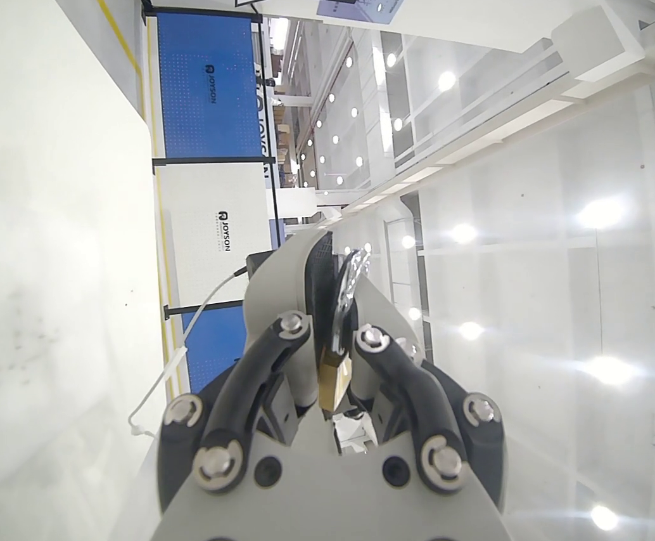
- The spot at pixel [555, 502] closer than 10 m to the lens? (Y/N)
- Y.
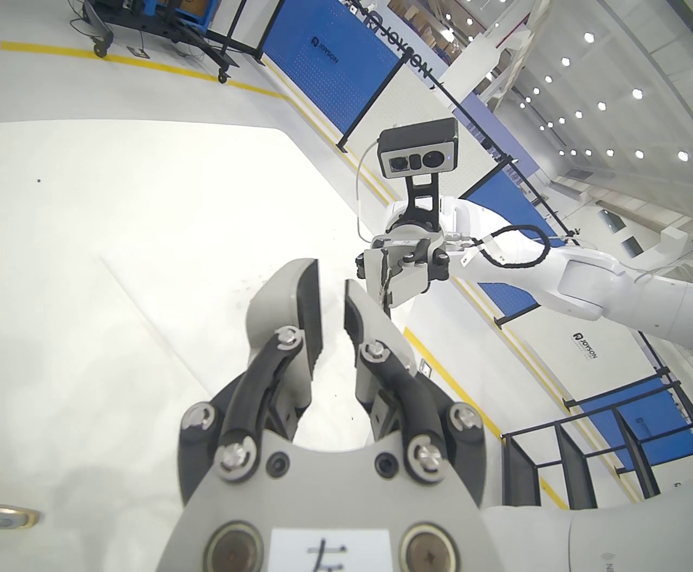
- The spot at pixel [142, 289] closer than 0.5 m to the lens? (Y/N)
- Y.
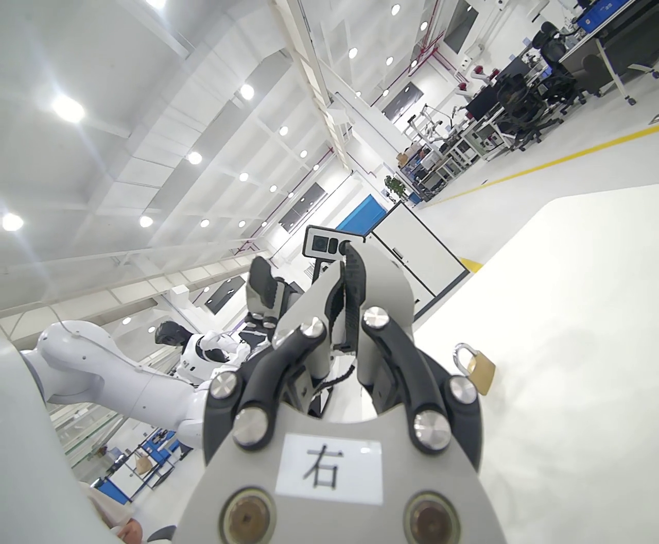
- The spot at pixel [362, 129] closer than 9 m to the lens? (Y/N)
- Y.
